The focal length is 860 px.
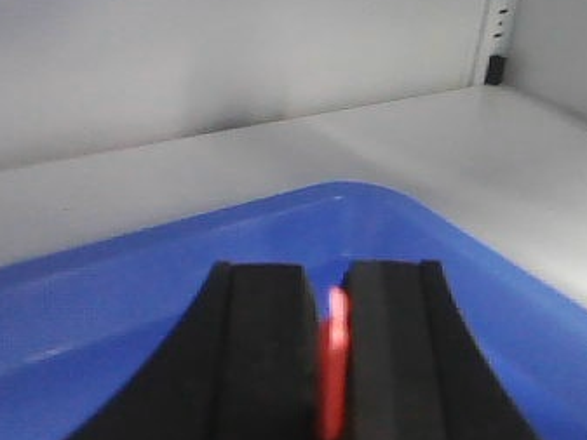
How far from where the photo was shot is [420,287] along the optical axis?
0.109 meters

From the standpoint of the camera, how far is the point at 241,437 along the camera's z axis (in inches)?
3.36

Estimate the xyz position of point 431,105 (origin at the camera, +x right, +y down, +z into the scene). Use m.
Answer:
(0.101, -0.084, 0.619)

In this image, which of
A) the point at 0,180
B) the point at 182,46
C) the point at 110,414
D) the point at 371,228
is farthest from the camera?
the point at 182,46

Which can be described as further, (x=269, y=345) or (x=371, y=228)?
(x=371, y=228)

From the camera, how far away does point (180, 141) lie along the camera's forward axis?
20.13 inches

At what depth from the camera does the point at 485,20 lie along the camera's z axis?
2.124 ft

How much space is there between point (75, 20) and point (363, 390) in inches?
15.74

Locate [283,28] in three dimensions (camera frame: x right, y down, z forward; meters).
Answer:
(-0.007, -0.122, 0.538)

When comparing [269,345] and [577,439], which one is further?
[577,439]

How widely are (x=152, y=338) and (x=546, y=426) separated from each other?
15.3 cm

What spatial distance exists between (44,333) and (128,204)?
0.409 ft

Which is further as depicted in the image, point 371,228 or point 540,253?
point 540,253

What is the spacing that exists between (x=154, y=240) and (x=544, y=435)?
0.168m

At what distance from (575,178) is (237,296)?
0.474 metres

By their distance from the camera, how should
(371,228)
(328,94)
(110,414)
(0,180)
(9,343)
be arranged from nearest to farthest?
(110,414) → (9,343) → (371,228) → (0,180) → (328,94)

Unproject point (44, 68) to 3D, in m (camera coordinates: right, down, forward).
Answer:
(-0.131, -0.080, 0.453)

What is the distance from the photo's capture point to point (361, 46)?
0.588m

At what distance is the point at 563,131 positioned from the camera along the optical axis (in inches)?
24.02

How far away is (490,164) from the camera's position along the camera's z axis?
1.778 ft

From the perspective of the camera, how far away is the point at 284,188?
478 mm

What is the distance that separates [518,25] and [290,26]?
220 millimetres

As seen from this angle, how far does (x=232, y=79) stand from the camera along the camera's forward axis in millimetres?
532
